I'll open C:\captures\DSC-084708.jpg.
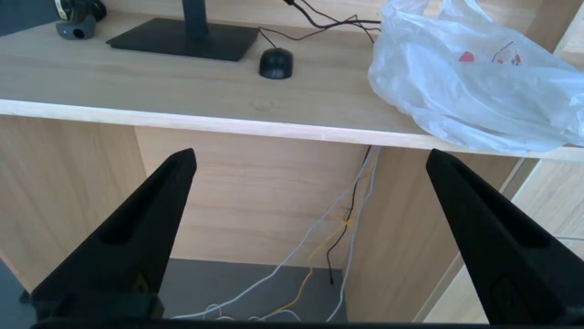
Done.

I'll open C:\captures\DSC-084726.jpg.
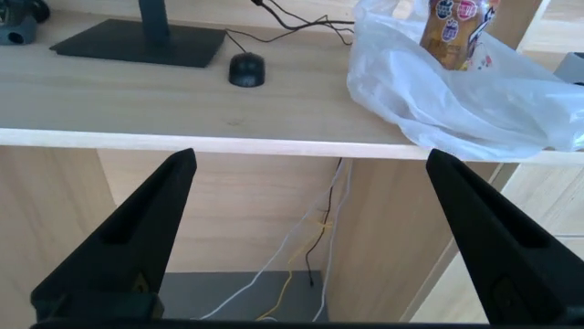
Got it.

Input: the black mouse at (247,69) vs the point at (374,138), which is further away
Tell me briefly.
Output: The black mouse at (247,69), I'd say.
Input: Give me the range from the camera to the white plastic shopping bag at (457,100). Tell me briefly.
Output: Somewhere near 27.3 centimetres.
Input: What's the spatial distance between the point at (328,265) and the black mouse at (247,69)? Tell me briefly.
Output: approx 84.1 centimetres
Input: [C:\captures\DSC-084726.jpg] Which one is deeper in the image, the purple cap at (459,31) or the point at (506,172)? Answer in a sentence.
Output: I think the point at (506,172).
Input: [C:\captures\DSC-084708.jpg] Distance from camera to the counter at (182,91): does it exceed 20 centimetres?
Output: Yes.
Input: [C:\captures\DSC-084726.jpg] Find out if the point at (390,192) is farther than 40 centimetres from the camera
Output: Yes.
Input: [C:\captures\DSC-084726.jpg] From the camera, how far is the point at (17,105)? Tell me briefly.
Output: 32.9 centimetres, roughly.
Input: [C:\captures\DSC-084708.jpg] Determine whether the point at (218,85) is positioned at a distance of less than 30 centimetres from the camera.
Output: No.
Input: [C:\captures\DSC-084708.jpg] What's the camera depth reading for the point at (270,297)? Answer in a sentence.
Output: Its depth is about 111.2 centimetres.
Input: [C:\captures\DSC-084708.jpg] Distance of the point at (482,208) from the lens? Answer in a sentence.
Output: It's roughly 9.5 centimetres from the lens.
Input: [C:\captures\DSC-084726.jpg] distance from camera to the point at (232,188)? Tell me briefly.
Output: 93.1 centimetres from the camera.
